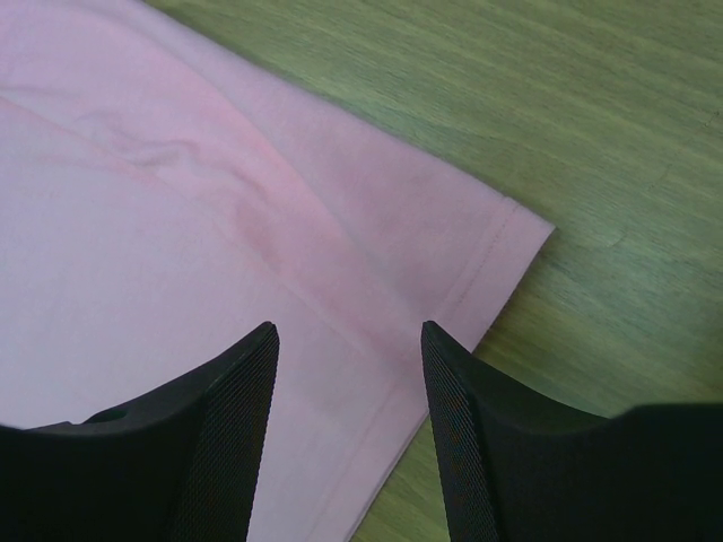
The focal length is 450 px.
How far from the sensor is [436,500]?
215 millimetres

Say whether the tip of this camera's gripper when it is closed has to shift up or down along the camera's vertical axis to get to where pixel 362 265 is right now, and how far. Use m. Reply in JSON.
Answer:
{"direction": "up", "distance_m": 0.023}

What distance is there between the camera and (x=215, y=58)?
0.727ft

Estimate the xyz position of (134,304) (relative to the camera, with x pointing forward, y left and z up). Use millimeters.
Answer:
(263, 136, -18)

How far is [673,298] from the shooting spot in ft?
0.578

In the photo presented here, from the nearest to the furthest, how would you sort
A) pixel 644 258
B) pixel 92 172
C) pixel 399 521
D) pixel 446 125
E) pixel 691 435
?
pixel 691 435 → pixel 644 258 → pixel 446 125 → pixel 399 521 → pixel 92 172

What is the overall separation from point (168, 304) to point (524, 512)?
0.775 feet

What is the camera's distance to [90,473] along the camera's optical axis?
0.165ft

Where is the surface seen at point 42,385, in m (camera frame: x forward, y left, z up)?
(0.296, 0.216, -0.075)

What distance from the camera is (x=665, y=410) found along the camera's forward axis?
3.4cm

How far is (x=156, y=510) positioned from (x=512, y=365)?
0.540 ft

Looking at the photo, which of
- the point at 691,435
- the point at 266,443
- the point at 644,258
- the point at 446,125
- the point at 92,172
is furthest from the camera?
the point at 92,172

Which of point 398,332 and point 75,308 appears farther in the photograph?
point 75,308

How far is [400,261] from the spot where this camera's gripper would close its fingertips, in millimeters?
69

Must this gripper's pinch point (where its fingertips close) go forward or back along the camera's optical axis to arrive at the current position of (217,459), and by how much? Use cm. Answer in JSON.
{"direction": "back", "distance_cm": 5.9}

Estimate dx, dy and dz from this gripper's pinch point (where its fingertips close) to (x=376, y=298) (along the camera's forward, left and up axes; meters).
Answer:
(0.066, -0.011, 0.008)

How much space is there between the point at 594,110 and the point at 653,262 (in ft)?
0.216

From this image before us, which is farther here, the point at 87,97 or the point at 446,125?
the point at 87,97

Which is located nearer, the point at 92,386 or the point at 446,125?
the point at 446,125

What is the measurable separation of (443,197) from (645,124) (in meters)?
0.083

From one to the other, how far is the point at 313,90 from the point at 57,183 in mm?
179

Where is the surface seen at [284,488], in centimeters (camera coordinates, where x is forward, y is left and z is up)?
(24.2, 4.3, -11.7)

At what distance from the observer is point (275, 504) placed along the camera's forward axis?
0.245 m

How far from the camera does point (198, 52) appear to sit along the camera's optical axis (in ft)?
0.738

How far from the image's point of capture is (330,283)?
0.222m

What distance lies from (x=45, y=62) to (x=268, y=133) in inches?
6.45

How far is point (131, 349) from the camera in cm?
26.7
